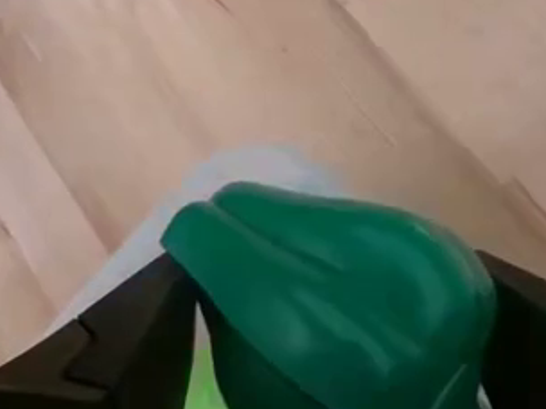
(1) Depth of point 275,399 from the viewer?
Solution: about 8.2cm
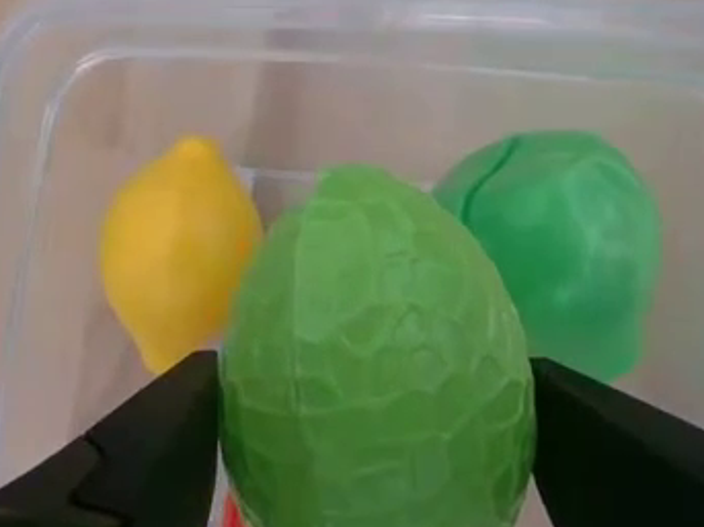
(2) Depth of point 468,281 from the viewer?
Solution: about 9.3cm
